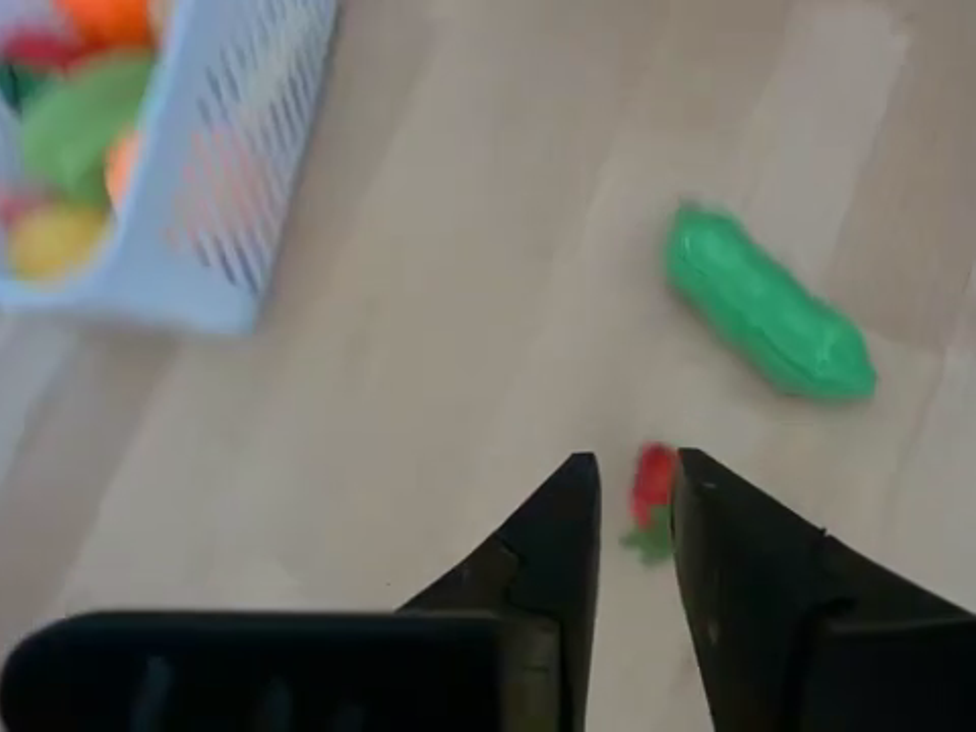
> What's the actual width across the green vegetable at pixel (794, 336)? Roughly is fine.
3cm
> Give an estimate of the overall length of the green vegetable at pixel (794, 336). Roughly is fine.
8cm
